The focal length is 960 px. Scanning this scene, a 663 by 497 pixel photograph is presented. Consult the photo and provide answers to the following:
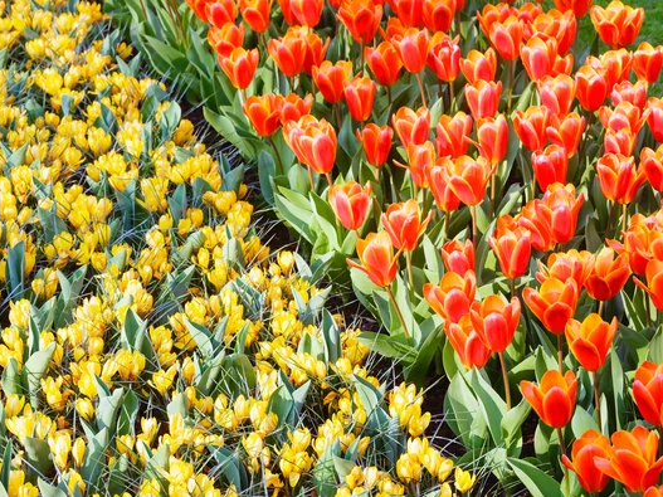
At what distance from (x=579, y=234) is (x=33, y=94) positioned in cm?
237

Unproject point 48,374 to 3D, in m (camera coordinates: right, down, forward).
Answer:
(-0.73, 0.32, 2.48)

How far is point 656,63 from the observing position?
301 cm

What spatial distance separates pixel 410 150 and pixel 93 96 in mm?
1947

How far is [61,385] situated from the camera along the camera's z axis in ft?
7.92

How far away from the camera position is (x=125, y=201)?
3159 mm

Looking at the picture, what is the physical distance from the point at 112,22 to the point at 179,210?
1973mm

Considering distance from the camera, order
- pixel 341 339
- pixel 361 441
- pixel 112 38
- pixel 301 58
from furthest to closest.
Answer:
1. pixel 112 38
2. pixel 301 58
3. pixel 341 339
4. pixel 361 441

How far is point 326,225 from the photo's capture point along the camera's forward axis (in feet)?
9.67

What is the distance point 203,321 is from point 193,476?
2.08ft

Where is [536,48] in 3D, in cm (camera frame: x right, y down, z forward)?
(63, -61, 294)

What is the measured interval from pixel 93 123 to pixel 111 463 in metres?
1.89

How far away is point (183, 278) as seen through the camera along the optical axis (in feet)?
9.15

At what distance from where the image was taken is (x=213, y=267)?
2931 mm

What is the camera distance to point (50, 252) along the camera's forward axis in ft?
9.62

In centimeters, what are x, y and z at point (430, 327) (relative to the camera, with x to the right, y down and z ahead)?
(26, 21, 249)

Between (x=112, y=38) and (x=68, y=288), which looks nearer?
(x=68, y=288)

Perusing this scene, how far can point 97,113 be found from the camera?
3.68 metres

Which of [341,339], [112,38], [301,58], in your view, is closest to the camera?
[341,339]

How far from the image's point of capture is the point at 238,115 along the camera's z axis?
3.66m

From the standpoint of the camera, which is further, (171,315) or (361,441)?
(171,315)

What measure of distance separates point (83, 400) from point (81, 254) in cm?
78

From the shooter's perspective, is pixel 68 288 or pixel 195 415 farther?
pixel 68 288
